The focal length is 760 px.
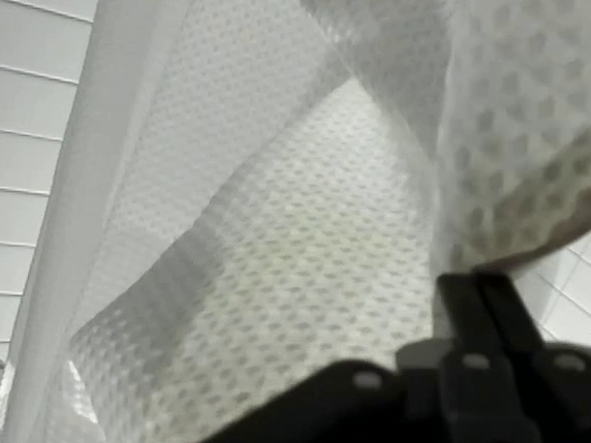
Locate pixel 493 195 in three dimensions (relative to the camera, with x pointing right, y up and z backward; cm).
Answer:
(4.3, 0.6, -16.1)

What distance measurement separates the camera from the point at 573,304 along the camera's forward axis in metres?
1.286

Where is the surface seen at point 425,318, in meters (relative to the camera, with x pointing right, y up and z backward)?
(0.032, -0.024, -0.186)

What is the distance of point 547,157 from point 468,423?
7.5 centimetres

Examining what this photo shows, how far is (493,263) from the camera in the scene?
163mm

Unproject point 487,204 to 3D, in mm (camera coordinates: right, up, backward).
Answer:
(41, 4, -161)

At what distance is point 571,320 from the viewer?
4.218 feet

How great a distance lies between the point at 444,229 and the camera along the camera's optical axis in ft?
0.553

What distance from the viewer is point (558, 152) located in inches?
6.06

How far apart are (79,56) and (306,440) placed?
853 mm

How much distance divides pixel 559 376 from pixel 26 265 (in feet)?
3.090

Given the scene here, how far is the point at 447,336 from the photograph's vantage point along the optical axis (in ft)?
0.475

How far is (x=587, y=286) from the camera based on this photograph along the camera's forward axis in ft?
4.155

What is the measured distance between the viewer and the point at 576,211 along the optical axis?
155 mm

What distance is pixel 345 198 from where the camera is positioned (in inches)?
8.54
